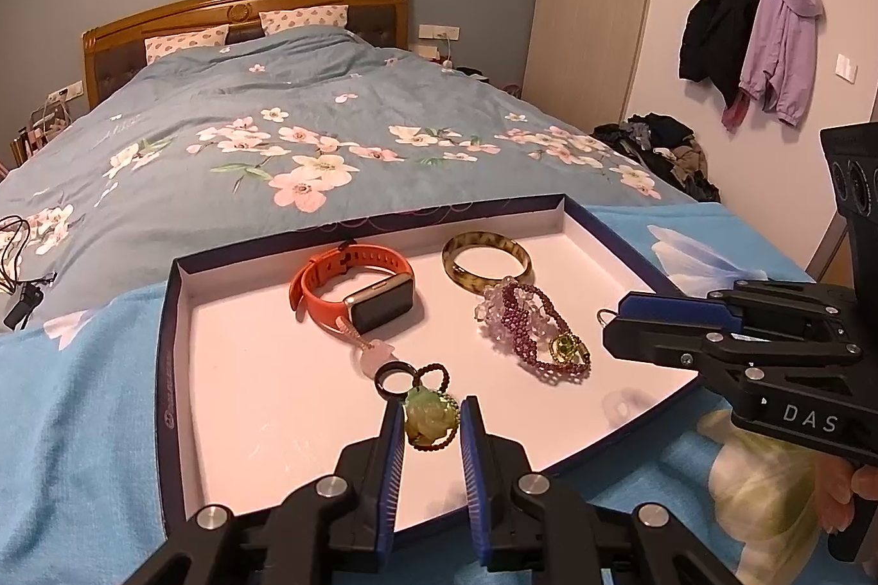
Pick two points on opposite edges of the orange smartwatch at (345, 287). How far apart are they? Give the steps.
True span ≈ 7.1 cm
Edges: (290, 283), (413, 292)
Span in pixels = sqrt((413 - 290)^2 + (292 - 283)^2) = 123 px
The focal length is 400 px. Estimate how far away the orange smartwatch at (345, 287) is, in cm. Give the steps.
Distance from the camera = focal length * true span / span in pixels = 400 * 7.1 / 123 = 23.1 cm
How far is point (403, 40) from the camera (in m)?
1.796
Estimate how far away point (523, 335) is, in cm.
20.2
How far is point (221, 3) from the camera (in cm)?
130.7
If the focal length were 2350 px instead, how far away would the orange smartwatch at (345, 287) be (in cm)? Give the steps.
Distance from the camera = focal length * true span / span in pixels = 2350 * 7.1 / 123 = 135.7 cm
